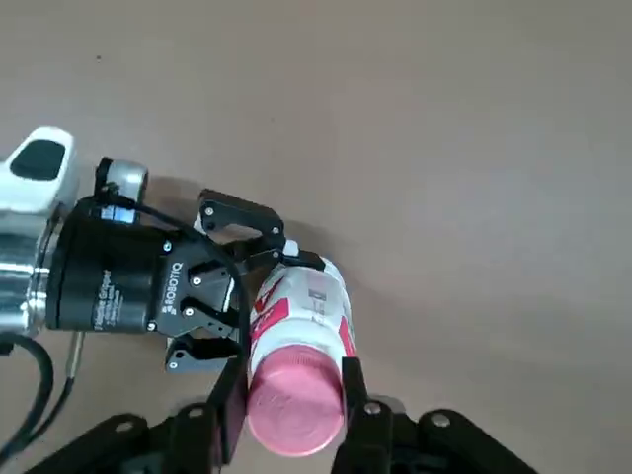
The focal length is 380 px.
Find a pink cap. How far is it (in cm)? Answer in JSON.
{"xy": [294, 399], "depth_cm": 13.4}
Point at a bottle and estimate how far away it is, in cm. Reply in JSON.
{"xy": [301, 330], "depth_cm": 16.2}
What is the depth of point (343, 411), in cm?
13.7
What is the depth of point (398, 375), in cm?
34.9
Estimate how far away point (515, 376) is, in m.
0.350
